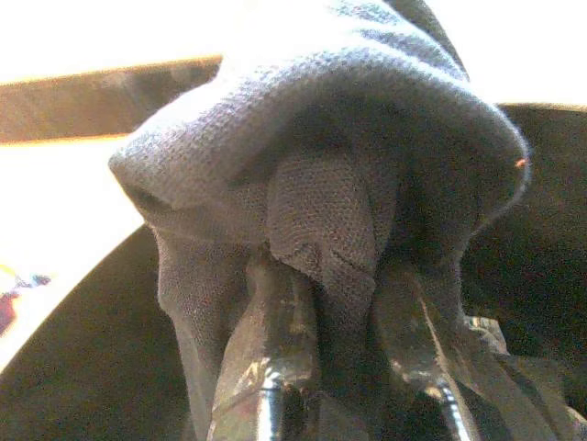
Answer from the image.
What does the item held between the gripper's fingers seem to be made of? It seems to be made of woven or knitted fabric.
Compute the depth of the dark garment at <320, 174> in camera coordinates. Tell me briefly. About 7 cm from the camera.
What distance separates the spot at <123, 147> from the camera? Answer in a sentence. It's about 7 cm away.
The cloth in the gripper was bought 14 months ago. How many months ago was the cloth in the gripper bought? The cloth was bought 14 months ago.
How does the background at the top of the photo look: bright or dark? Very bright, almost white
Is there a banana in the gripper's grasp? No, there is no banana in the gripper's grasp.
Work out how far the spot at <159, 152> is from the dark garment at <320, 174>. Tell me briefly. Close to 3 cm.
